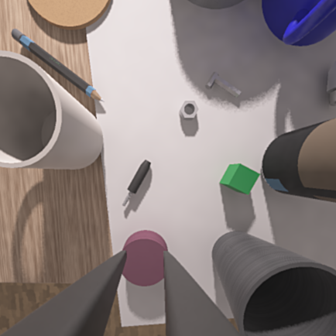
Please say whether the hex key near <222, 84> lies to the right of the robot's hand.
Yes.
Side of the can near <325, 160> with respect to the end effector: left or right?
Right.
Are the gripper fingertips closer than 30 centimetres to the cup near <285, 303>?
Yes.
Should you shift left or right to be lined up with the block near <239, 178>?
Right.
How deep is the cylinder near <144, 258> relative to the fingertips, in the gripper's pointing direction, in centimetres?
4.8 centimetres.
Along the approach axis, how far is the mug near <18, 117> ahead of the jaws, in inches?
1.4 inches.
